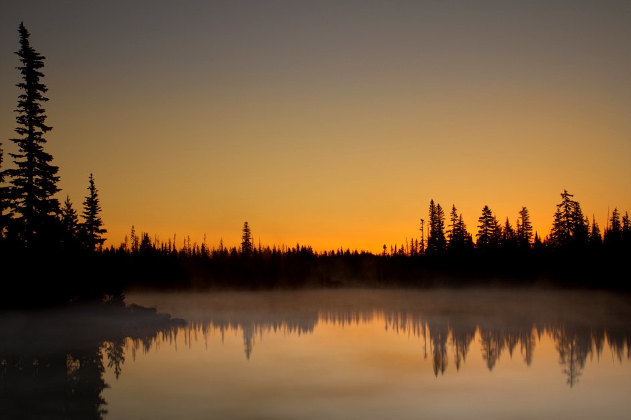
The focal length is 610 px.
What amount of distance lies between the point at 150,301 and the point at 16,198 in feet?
131

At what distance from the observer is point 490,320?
51.3 m

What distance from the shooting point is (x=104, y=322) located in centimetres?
4242

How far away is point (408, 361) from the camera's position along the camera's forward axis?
1233 inches

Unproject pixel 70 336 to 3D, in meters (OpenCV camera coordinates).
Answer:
(-14.92, 7.71, 37.49)

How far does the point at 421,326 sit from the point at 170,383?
2670cm

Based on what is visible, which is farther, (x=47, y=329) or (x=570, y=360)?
(x=47, y=329)

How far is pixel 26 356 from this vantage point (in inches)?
1201

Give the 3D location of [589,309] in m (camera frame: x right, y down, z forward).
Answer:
(27.92, 10.09, 62.66)

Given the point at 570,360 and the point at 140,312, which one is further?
the point at 140,312

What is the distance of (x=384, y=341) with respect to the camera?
39.9 meters

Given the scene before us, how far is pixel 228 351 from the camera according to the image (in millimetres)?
35523

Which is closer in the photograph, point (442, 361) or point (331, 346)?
point (442, 361)

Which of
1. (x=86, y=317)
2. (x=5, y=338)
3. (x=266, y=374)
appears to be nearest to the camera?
(x=266, y=374)

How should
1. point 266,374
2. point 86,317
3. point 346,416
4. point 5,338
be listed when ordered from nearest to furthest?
1. point 346,416
2. point 266,374
3. point 5,338
4. point 86,317

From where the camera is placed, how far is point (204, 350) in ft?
117

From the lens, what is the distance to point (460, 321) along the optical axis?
5038 centimetres

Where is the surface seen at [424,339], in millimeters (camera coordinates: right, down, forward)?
(7106, 8432, 39967)

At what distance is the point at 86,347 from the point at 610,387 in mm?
26400

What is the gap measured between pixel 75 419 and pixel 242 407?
523cm

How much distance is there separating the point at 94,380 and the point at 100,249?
3988 centimetres

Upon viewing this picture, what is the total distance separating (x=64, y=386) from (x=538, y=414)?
56.5ft

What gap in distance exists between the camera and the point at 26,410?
19.3m
